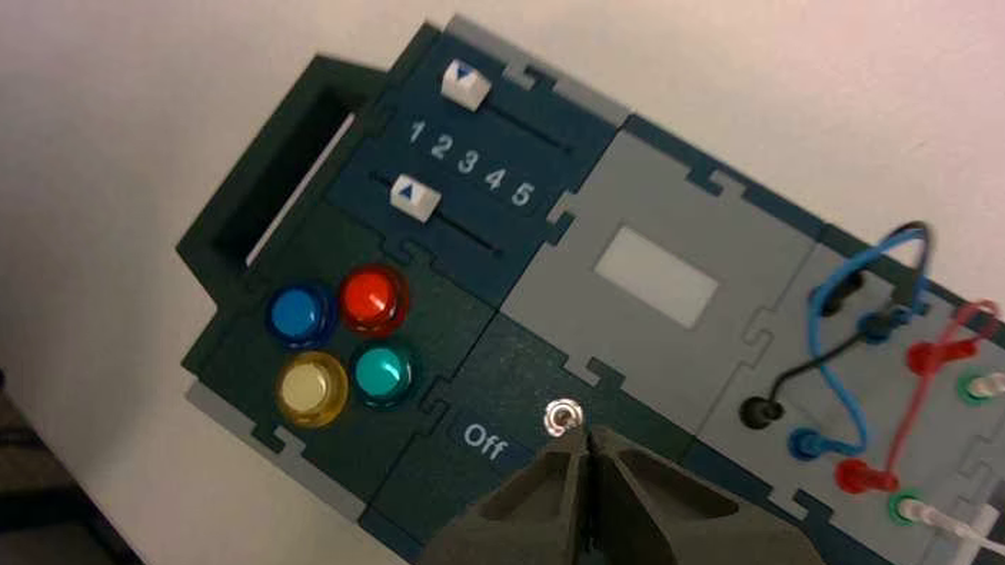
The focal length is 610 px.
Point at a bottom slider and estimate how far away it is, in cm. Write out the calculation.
Pixel: (411, 198)
Edge pixels: (391, 186), (434, 209)
Size in pixels = √((434 - 391)² + (209 - 186)²) = 49 px
Actual size ≈ 2.0 cm
Depth = focal length × actual size / size in pixels = 610 × 2.0 / 49 = 24.9 cm
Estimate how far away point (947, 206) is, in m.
0.344
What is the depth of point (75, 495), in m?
0.546
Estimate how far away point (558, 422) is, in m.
0.255
